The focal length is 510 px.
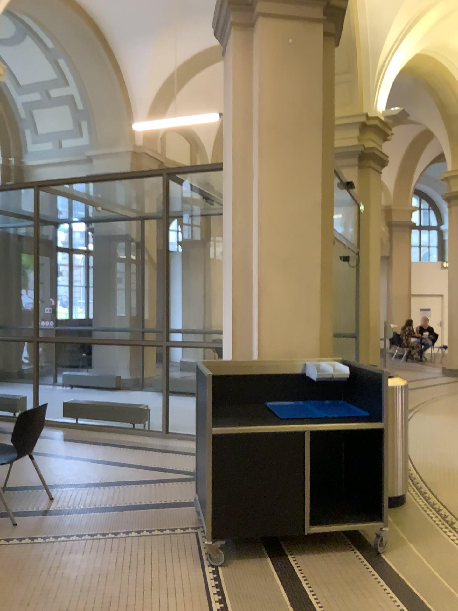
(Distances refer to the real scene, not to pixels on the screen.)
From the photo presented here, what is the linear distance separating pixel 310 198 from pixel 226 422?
1.92 meters

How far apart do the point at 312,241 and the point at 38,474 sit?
10.00ft

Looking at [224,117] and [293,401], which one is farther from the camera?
[224,117]

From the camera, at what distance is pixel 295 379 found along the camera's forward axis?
13.1 feet

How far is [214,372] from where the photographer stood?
396 cm

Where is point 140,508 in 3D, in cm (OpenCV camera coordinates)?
(-70, 160, 402)

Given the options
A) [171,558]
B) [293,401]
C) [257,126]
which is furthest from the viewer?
[257,126]

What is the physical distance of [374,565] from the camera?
3154 millimetres

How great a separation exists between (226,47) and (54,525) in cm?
400

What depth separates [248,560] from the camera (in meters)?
3.19

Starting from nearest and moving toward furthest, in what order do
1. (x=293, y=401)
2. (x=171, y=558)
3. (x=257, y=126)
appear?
(x=171, y=558)
(x=293, y=401)
(x=257, y=126)

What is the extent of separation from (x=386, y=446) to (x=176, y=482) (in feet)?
6.51

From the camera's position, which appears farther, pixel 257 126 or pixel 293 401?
pixel 257 126

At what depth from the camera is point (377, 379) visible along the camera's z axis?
351 cm

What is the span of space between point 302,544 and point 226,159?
9.86ft

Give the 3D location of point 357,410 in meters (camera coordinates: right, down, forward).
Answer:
(0.92, 0.77, 3.69)

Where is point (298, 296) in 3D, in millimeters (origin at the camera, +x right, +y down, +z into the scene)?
(555, -63, 4164)

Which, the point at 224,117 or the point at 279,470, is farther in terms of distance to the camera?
the point at 224,117

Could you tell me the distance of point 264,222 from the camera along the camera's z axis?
4.11 m

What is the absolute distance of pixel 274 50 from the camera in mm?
4121

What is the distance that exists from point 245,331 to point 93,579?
2.09 m

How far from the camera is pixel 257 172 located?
4129 millimetres

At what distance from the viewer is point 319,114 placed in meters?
4.18
